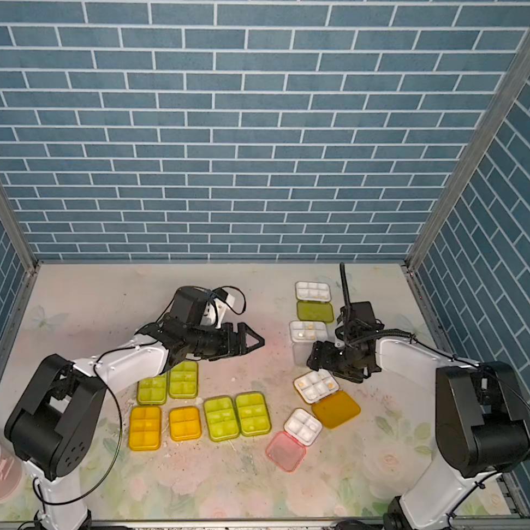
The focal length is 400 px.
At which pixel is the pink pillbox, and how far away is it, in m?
(303, 428), 0.897 m
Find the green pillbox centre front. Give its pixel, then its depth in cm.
(223, 421), 89.8 cm
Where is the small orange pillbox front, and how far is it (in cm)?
(185, 424), 90.0 cm
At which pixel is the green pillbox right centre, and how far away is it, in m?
(252, 408), 0.921 m
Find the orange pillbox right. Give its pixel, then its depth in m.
(335, 410), 0.934 m
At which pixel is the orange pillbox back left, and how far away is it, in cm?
(145, 422), 90.2 cm
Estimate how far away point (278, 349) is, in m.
1.04
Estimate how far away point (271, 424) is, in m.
0.90
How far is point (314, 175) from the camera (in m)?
1.04
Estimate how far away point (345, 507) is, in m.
0.81
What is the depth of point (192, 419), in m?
0.91
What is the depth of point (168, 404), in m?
0.94
